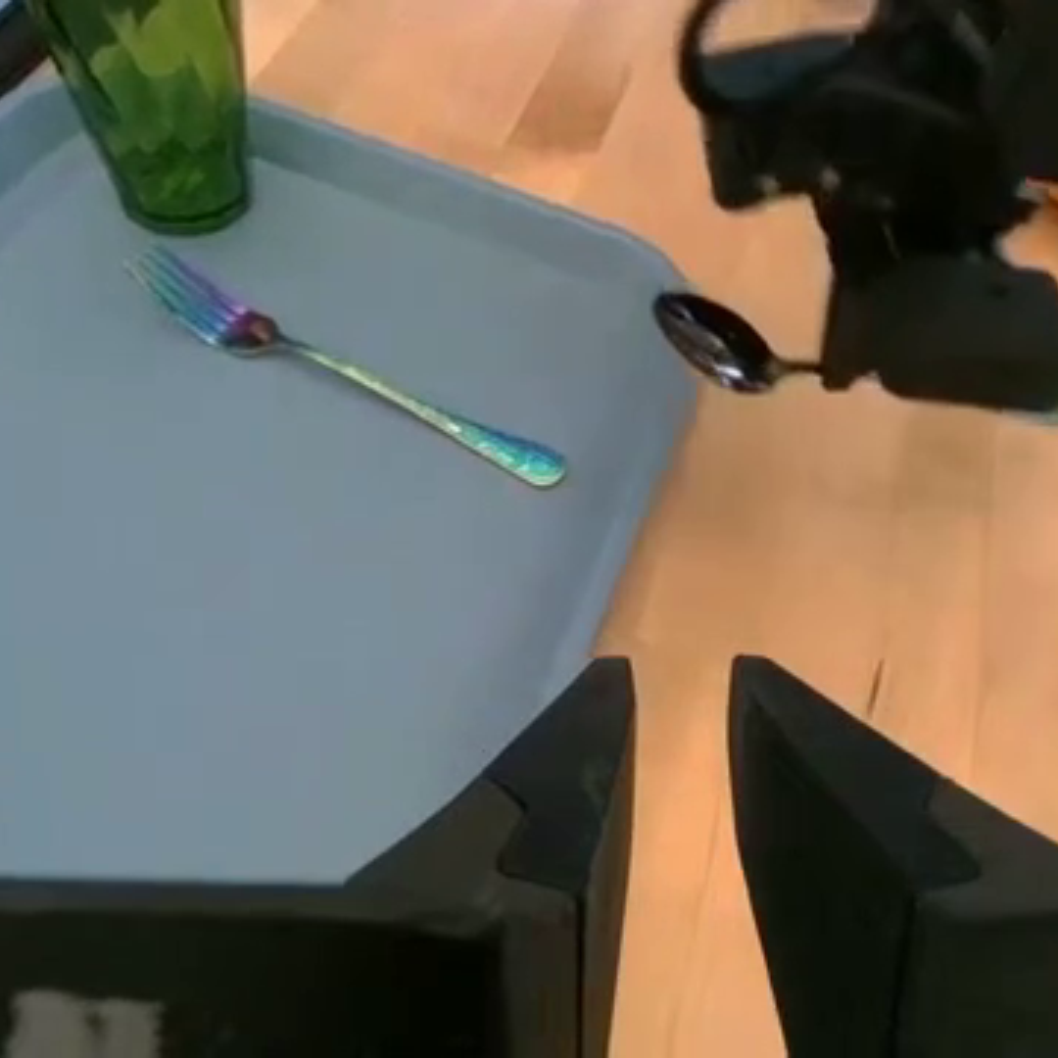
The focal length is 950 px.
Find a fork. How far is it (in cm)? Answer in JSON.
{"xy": [221, 321], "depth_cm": 42.6}
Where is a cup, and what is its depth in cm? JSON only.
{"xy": [145, 54], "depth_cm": 38.2}
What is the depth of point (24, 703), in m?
0.329
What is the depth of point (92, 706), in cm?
33.3
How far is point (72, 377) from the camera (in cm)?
40.2
